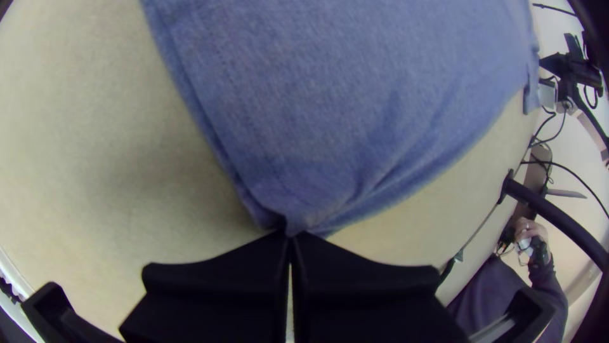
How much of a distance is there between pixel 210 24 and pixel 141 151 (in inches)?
2.40

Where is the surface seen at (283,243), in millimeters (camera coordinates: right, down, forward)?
(-2, 26, 80)

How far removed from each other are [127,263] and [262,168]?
10.0 cm

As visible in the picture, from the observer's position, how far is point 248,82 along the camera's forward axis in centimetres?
8.2

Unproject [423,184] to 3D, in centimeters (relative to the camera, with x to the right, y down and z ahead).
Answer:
(9.6, 0.6, 13.6)

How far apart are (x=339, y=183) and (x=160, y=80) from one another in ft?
0.318

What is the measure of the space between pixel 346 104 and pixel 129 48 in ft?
0.335

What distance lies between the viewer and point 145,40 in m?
0.062

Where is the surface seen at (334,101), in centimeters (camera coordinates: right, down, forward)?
(2.1, -3.4, 9.5)

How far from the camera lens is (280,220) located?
10.7cm

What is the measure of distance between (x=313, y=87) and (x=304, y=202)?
0.180 ft

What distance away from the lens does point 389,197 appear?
12.9 centimetres

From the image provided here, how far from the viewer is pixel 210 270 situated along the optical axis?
46 mm

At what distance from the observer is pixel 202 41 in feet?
0.230

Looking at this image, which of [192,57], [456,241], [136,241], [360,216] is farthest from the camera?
[456,241]

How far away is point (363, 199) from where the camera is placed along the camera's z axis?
0.122 meters

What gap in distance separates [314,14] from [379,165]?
84mm

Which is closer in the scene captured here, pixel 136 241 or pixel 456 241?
pixel 136 241

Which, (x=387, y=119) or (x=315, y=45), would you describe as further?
(x=387, y=119)

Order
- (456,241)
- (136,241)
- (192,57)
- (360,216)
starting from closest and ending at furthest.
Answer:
(192,57)
(136,241)
(360,216)
(456,241)

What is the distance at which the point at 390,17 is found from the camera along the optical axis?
0.085 metres

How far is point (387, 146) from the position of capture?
11.2 cm
